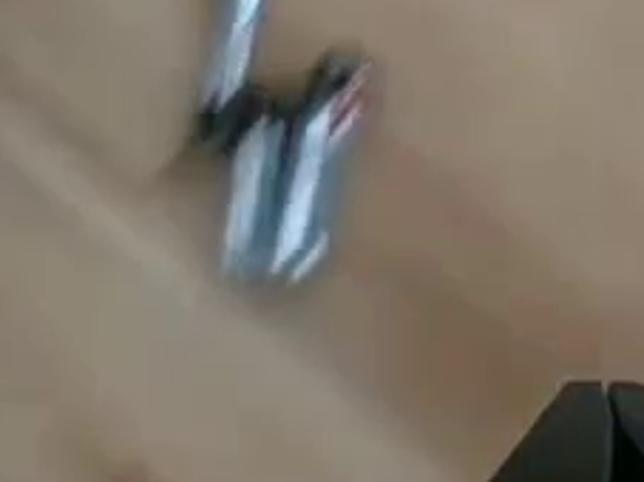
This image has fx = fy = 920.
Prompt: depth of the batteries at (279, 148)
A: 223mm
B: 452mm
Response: A

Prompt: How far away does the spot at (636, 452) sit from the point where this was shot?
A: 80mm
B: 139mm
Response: A

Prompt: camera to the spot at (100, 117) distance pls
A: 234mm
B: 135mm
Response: A

